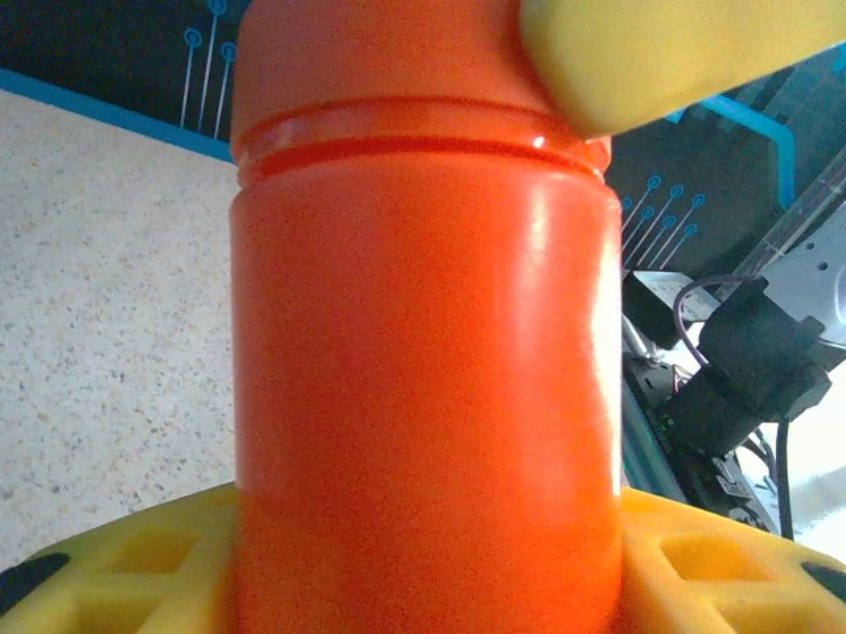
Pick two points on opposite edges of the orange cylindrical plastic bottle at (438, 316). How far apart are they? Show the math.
True span ≈ 4.7 cm
Edges: (234, 318), (617, 315)
Span in the image = sqrt((617 - 234)^2 + (318 - 315)^2) = 383 px
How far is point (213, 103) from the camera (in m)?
0.56
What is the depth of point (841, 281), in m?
0.34
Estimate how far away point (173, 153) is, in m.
0.51
